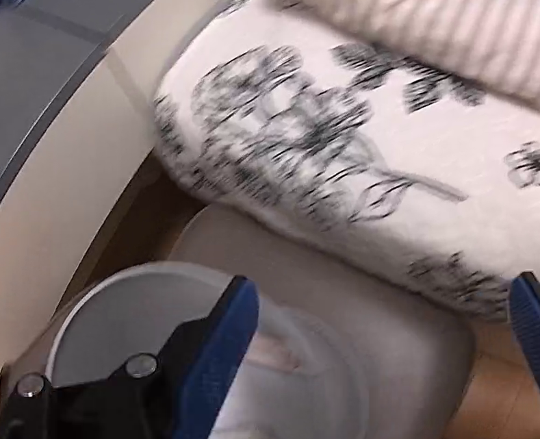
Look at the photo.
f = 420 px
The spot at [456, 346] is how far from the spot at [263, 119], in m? ~0.368 meters.
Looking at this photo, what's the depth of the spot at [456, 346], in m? ~0.487 meters.
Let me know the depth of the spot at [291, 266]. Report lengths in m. ~0.557 meters.
